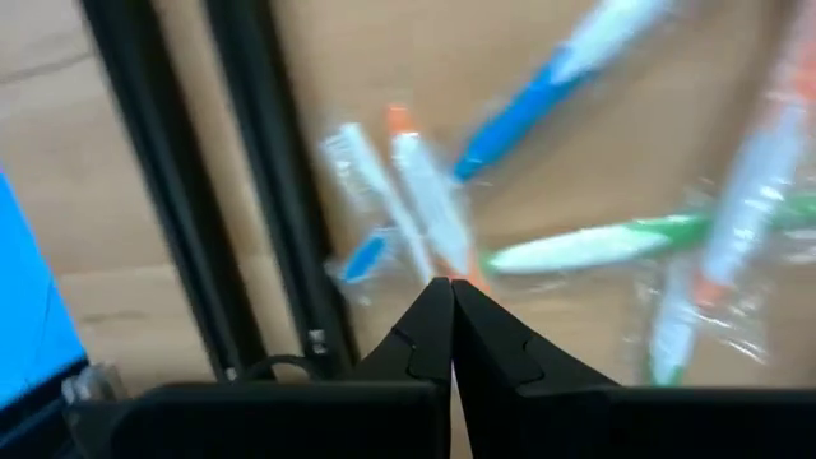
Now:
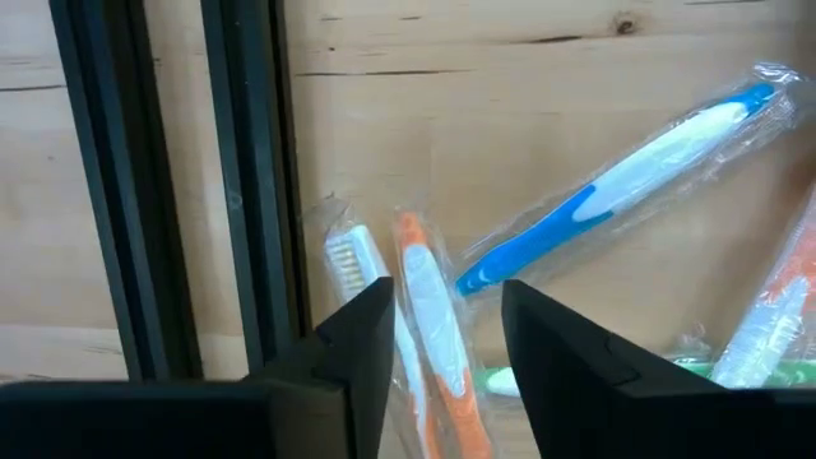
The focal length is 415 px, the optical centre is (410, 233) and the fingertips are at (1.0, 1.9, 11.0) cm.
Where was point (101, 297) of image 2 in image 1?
[152, 236]
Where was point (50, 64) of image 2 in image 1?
[72, 41]
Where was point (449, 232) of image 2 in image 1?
[437, 120]
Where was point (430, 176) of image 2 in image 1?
[410, 68]
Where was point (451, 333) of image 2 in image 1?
[450, 218]
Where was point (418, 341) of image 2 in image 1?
[420, 227]
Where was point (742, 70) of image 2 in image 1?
out of view
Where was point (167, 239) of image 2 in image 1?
[197, 175]
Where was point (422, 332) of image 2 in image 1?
[424, 219]
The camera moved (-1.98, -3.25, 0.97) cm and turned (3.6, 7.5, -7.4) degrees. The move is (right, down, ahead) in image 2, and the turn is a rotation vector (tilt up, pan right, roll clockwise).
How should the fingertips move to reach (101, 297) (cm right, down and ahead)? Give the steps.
In image 1: (152, 236)
Lens distortion: small
With the camera's turn undone = (152, 236) rotated by (-3.6, -7.5, 7.4) degrees = (70, 223)
Shift in y = 223 - 297 = -74 px
Pixels from centre = 223 - 233 = -10 px
Depth = (focal length × move down - pixels from centre × move ahead) / shift = (415 × (-3.25) - (-10) × 0.97) / (-74) = (-1348.75 - (-9.7)) / (-74) = -1339.05 / (-74) = 18.1 cm
Right of the camera ≈ -13.7 cm
Down from the camera ≈ 2.9 cm
Offset = (right, down, depth) - fingertips = (-13.7, 2.9, 18.1) - (1.0, 1.9, 11.0) = (-14.7, 1.0, 7.1) cm
If I closed now, would that point be between the fingertips? no
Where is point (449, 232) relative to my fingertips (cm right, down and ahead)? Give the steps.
In image 1: (437, 120)
Lens distortion: small
With the camera's turn undone = (437, 120) rotated by (-3.6, -7.5, 7.4) degrees = (395, 149)
Shift in y = 149 - 232 = -83 px
Pixels from centre = 149 - 233 = -84 px
Depth = (focal length × move down - pixels from centre × move ahead) / shift = (415 × (-3.25) - (-84) × 0.97) / (-83) = (-1348.75 - (-81.48)) / (-83) = -1267.27 / (-83) = 15.3 cm
Right of the camera = (x - centre x) × depth / focal length = (449 - 410) × 15.3 / 415 = 1.4 cm
Down from the camera = (y - centre y) × depth / focal length = (232 - 233) × 15.3 / 415 = 0.0 cm
Offset = (right, down, depth) - fingertips = (1.4, 0.0, 15.3) - (1.0, 1.9, 11.0) = (0.4, -1.9, 4.3) cm
If I closed now, would that point be between the fingertips? no
